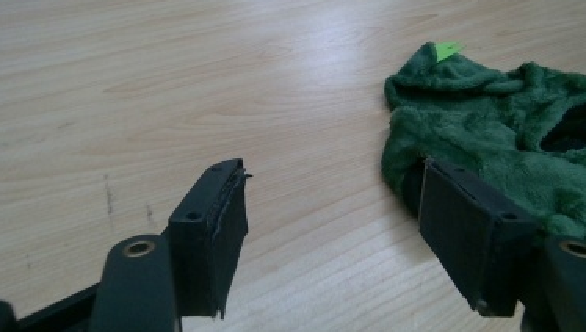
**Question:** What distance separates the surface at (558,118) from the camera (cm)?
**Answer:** roughly 22.2 centimeters

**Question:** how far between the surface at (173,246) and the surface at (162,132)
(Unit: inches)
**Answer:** roughly 7.3 inches

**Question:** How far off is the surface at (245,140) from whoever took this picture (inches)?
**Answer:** roughly 9.5 inches

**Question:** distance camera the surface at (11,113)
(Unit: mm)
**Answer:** roughly 243 millimeters

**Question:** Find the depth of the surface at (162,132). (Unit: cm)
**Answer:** roughly 24.0 centimeters

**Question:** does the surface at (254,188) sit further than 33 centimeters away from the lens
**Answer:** no

